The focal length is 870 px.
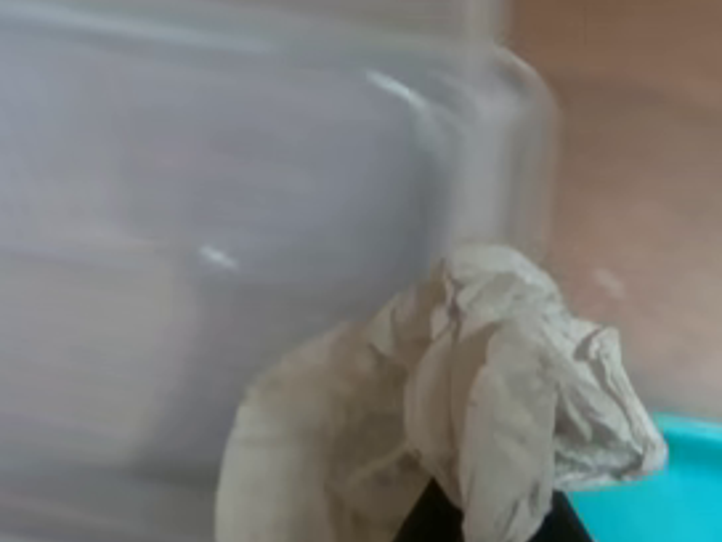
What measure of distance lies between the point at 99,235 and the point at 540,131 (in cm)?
16.9

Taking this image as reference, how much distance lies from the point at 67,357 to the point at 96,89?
0.335ft

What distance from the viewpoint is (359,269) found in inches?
12.52

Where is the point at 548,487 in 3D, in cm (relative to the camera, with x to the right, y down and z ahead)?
(1.8, 2.0, 8.1)

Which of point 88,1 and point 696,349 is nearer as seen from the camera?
point 696,349

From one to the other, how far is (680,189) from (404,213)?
0.102m

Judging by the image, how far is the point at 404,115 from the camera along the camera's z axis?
12.66 inches

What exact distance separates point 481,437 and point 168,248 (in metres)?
0.266

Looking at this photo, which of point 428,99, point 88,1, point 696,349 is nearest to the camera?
point 696,349

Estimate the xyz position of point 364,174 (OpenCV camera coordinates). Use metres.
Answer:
(0.002, -0.036, 0.323)

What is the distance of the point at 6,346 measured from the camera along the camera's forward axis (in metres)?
0.339

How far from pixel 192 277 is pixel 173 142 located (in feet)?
0.173

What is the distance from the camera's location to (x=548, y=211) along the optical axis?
0.312m

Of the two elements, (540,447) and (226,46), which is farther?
(226,46)

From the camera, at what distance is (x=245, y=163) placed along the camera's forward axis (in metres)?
0.332

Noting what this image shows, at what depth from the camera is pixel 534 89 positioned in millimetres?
318

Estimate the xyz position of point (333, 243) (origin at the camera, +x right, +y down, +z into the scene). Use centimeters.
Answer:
(-0.9, -1.1, 32.2)

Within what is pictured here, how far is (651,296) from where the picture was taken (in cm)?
30.0

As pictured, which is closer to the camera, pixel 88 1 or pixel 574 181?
pixel 574 181

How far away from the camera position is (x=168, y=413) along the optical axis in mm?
322

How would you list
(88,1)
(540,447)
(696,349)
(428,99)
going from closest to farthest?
1. (540,447)
2. (696,349)
3. (428,99)
4. (88,1)

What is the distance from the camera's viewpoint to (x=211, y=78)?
1.112 feet

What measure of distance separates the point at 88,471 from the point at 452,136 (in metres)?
0.175
